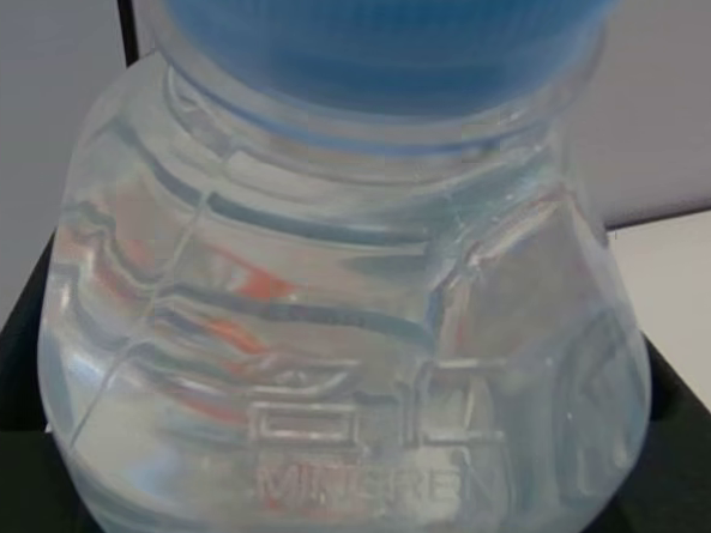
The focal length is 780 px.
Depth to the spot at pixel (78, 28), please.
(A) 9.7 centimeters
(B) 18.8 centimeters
B
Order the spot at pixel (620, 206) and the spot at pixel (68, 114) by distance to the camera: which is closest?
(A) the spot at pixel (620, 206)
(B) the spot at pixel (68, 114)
B
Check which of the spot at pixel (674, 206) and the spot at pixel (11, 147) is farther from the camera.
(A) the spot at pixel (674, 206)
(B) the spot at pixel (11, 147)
A
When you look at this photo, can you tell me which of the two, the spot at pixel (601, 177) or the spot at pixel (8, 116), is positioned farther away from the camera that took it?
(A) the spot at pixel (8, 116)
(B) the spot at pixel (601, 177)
B
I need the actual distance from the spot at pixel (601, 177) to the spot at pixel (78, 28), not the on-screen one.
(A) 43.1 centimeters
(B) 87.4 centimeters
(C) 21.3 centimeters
C
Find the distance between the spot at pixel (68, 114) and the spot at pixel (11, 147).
2.0 centimeters.
